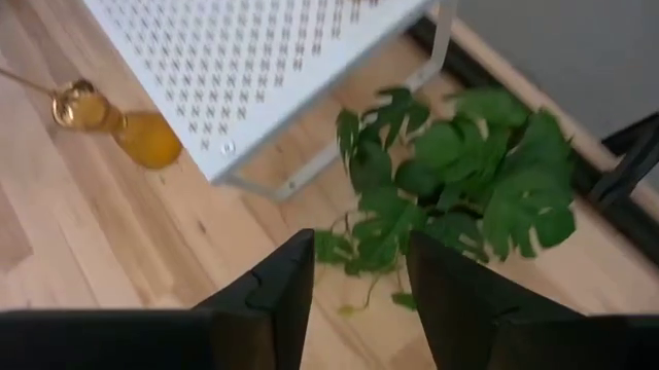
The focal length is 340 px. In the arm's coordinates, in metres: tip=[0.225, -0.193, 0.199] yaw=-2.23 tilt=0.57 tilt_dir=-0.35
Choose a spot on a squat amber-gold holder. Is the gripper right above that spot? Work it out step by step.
Squat amber-gold holder: at (140, 132)
Going straight down, the gripper lands at: (380, 247)
Gap right in the image ≈ -0.241 m
Gap up in the image ≈ 0.115 m
Image right, in the arm's axes = (cos(yaw), sin(yaw)) = (cos(-2.23), sin(-2.23)) = (-0.612, -0.790)
Image up, in the arm's axes = (-sin(yaw), cos(yaw)) = (0.790, -0.612)
Move = gap right * image right + gap up * image up = -0.241 * (-0.612, -0.790) + 0.115 * (0.790, -0.612) = (0.238, 0.120) m
Target = tip + move = (0.225, -0.193) + (0.238, 0.120) = (0.463, -0.073) m
Length of the move = sqrt(0.238^2 + 0.120^2) = 0.267 m
Lined up (within 0.02 m)? 0.267 >= 0.02, so no
